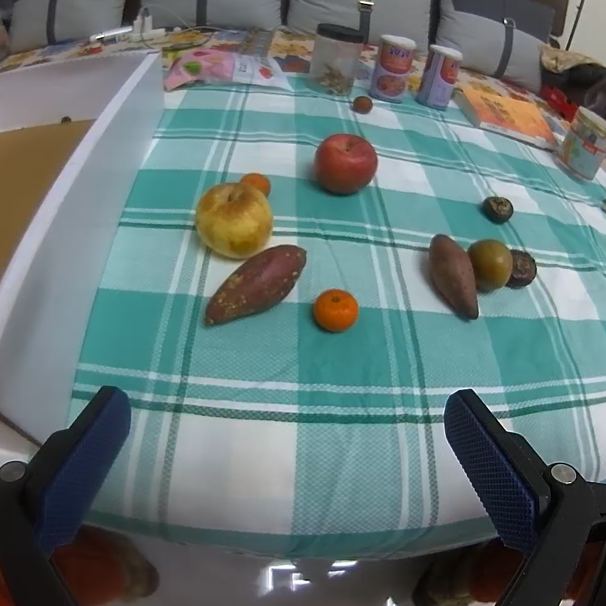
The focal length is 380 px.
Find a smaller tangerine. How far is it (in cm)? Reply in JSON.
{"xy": [336, 308], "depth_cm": 27.8}
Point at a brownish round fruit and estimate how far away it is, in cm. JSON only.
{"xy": [491, 258], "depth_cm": 31.1}
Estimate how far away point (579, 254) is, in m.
0.397
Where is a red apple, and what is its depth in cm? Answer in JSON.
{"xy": [346, 160], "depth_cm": 37.3}
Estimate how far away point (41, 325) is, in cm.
19.2
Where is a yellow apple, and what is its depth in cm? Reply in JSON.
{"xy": [233, 219], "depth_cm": 29.8}
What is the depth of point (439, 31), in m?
1.209
